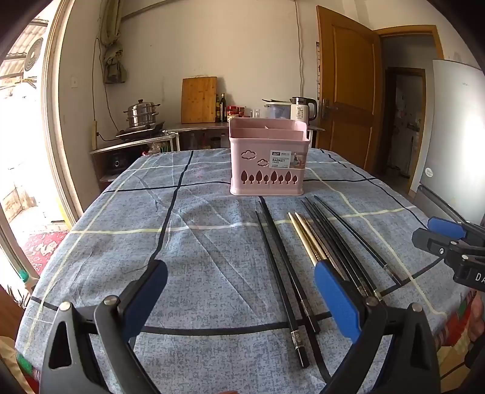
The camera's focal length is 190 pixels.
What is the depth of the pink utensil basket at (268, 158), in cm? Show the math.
True size ≈ 14.0 cm
Edge pixels: (230, 157), (307, 156)
Size in the image = √((307 − 230)² + (157 − 156)²) = 77 px
Depth = focal length × true size ÷ size in the image = 190 × 14.0 ÷ 77 = 34.5 cm
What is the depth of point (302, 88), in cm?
147.4
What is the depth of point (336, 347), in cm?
11.4
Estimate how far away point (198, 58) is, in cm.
123.4
